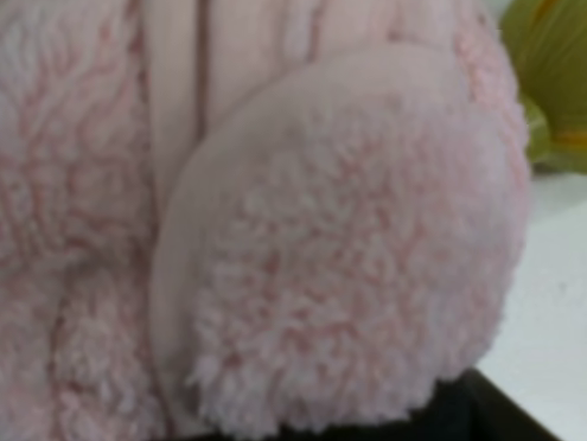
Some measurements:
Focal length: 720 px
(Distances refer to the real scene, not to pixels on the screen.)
How much distance lies between the point at x=574, y=312 and the point at x=563, y=254, point to point?
Answer:
0.013 m
I'd like the distance from the camera to the point at x=569, y=42.
Answer:
0.136 m
What is the distance between the camera and the point at x=574, y=312?
Answer:
0.164 m
What's the camera's distance to the point at x=521, y=39?
Answer:
0.143 m
How far is the point at x=579, y=410 from the point at x=523, y=363?
Answer:
0.017 m
